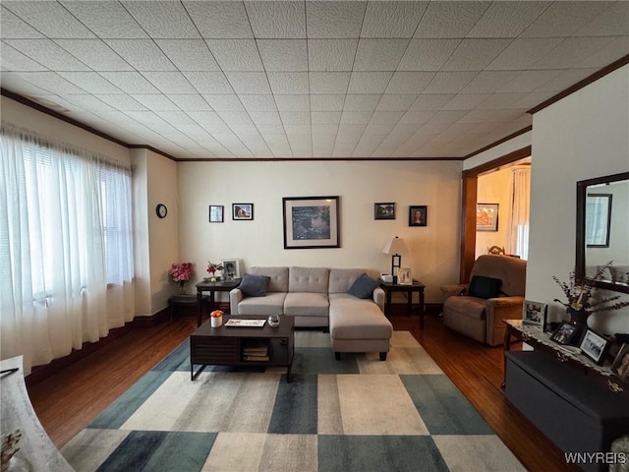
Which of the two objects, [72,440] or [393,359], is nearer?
[72,440]

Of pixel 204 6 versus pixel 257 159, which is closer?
pixel 204 6

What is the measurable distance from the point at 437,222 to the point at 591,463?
3.42m

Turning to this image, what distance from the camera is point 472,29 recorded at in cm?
154

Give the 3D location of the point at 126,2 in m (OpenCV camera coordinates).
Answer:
(-0.97, -1.20, 1.36)

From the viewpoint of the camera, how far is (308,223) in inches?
180

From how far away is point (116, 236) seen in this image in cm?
354

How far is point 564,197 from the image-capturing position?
7.61 feet

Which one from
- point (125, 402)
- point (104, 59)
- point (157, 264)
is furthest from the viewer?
point (157, 264)

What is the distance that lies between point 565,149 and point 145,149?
16.1ft

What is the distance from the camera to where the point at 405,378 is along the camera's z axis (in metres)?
2.60

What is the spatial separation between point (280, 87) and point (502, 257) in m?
3.84

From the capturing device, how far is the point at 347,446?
1.78 m

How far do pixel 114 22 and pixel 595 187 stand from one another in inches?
135

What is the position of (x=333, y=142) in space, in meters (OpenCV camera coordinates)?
(0.27, -1.30, 3.66)

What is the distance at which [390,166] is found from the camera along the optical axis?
178 inches

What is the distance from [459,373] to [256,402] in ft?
6.69

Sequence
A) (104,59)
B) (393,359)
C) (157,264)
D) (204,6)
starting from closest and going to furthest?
1. (204,6)
2. (104,59)
3. (393,359)
4. (157,264)

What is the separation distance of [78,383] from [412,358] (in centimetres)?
340

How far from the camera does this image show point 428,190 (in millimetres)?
4523

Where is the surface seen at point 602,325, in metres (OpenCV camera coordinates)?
(2.19, 0.68, 2.01)

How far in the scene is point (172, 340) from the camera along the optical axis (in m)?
3.51

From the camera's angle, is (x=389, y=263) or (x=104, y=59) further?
(x=389, y=263)
